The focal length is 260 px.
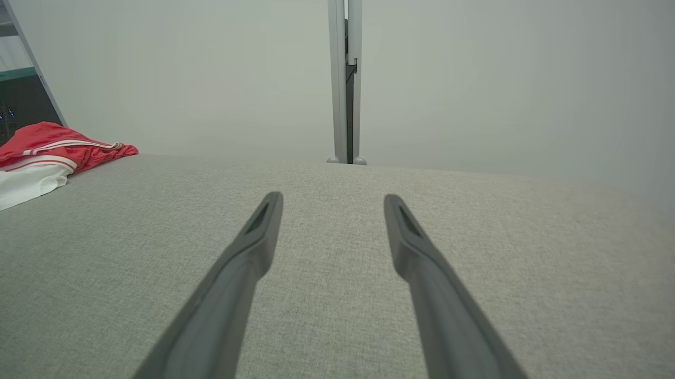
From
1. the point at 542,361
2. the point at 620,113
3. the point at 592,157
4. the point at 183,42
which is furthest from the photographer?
the point at 183,42

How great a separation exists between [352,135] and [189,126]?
0.501 m

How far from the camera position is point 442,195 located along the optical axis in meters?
0.330

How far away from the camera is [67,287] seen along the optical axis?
0.218 metres

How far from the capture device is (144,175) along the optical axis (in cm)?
42.0

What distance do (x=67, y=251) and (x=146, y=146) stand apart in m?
0.733

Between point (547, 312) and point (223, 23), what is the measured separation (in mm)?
793

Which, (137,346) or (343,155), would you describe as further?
(343,155)

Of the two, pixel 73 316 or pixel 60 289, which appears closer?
pixel 73 316

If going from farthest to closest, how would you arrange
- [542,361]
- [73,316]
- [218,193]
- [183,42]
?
1. [183,42]
2. [218,193]
3. [73,316]
4. [542,361]

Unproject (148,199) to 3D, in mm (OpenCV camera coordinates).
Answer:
(-250, 18, 340)

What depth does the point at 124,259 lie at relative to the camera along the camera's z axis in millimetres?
245

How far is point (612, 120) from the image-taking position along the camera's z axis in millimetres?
553

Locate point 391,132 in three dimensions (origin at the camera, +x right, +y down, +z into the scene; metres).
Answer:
(0.144, -0.143, 0.682)

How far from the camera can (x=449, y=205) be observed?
309 millimetres

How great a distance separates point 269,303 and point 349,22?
0.608 meters

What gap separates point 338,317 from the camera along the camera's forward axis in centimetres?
18.7

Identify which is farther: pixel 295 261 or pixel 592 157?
pixel 592 157

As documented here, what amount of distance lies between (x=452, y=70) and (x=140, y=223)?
0.645 m

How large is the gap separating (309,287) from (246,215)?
13.3 centimetres

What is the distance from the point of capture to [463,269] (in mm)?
221

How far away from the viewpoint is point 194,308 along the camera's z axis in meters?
0.060

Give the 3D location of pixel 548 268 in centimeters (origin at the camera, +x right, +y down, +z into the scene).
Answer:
(18.5, 7.2, 22.1)
